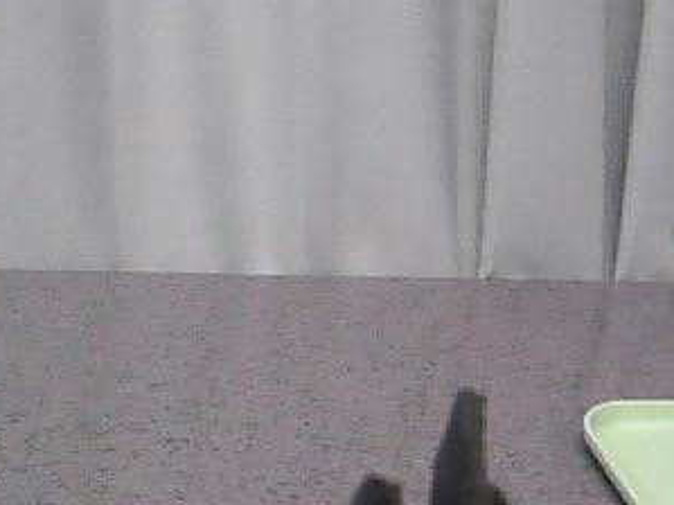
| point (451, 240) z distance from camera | 81.6 cm |
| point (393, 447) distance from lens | 56.3 cm |
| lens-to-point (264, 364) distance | 65.7 cm |
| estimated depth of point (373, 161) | 78.9 cm |
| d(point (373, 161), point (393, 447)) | 28.0 cm |
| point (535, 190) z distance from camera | 80.2 cm |
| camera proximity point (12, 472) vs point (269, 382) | Point (12, 472) |
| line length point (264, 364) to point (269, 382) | 2.5 cm |
